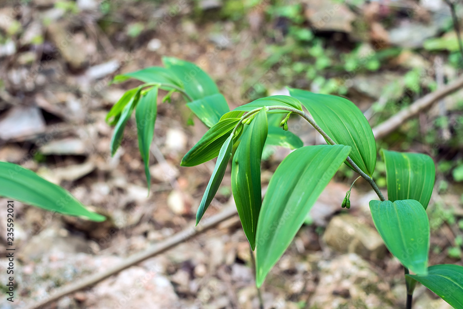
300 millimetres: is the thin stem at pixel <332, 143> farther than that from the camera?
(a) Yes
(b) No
b
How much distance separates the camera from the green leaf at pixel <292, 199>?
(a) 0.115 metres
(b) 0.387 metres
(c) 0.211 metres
c
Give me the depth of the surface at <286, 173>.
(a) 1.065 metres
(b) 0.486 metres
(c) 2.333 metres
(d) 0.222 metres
d
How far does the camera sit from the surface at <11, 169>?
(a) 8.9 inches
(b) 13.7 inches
a
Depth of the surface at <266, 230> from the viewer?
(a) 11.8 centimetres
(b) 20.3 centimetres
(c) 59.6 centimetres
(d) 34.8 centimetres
b
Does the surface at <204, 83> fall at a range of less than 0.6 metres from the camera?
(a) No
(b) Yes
b
